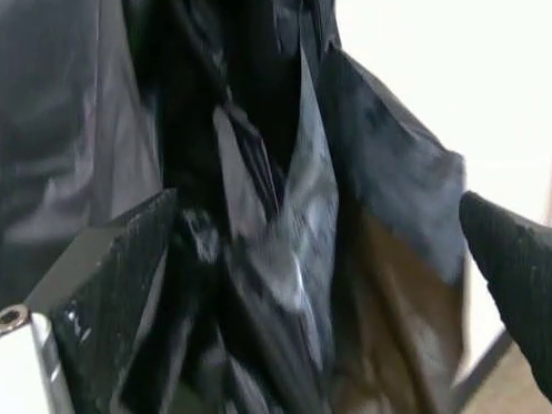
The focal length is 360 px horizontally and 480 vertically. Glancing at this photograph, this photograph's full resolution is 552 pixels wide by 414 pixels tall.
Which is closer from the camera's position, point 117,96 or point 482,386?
point 117,96

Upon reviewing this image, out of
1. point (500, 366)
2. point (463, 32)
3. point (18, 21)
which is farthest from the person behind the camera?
point (500, 366)

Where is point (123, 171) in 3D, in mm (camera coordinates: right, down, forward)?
(-94, -16, 225)

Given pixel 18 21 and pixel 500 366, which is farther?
pixel 500 366

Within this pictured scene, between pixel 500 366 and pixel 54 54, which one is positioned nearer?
pixel 54 54

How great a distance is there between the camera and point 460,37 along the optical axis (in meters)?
0.51

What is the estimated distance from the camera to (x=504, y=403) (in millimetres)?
763

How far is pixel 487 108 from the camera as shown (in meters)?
0.59

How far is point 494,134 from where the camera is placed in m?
0.62

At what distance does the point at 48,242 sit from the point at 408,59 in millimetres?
418

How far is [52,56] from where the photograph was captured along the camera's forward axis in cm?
21.2

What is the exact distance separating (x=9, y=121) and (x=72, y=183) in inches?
1.61

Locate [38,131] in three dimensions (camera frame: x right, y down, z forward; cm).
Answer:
(-13.9, -3.3, 21.4)

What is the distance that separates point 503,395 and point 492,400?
0.03 metres

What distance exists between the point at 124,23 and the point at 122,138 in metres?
0.05

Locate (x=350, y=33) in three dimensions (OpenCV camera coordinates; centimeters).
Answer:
(8.3, -14.3, 38.9)

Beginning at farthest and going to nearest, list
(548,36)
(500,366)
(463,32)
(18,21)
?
(500,366), (548,36), (463,32), (18,21)

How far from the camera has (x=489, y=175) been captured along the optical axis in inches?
25.24

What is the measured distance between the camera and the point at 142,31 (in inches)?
8.71

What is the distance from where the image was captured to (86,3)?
0.707 feet

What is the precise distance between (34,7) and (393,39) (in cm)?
36.6

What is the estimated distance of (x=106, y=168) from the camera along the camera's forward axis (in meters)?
0.23

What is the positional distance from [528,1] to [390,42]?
0.37 meters
